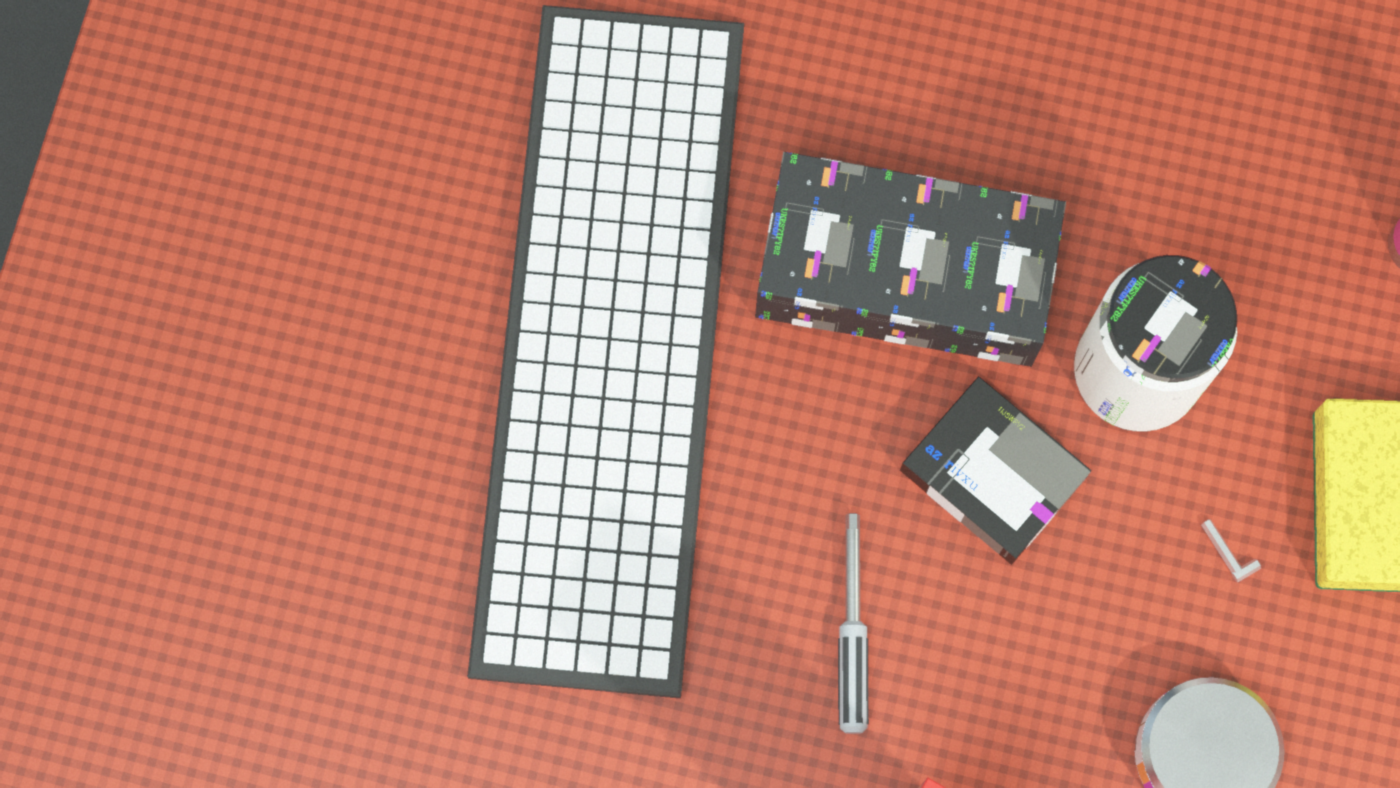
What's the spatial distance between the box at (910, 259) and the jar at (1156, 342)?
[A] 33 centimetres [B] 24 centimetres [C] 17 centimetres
C
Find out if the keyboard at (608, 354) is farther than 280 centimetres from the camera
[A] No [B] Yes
A
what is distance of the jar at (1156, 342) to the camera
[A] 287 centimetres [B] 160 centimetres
B
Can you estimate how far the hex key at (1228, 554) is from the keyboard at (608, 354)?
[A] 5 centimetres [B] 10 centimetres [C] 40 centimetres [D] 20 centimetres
C
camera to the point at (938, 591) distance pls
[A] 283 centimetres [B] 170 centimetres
B
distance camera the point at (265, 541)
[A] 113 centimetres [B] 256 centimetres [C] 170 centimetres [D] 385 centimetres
C
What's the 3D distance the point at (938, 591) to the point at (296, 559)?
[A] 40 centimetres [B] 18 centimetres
A
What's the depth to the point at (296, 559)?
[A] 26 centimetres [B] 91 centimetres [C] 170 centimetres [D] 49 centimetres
C
